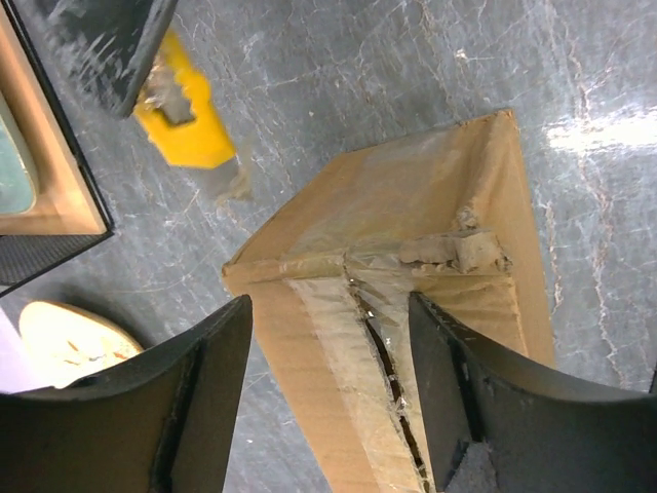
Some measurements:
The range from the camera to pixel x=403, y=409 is 6.6 in.
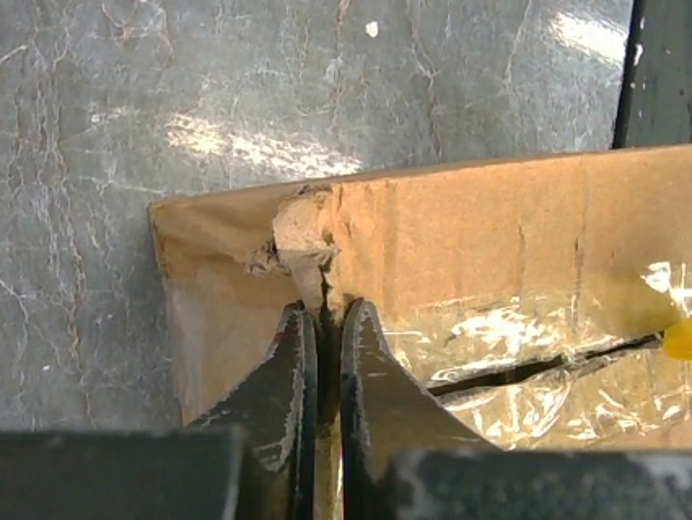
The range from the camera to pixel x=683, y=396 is 7.4 in.
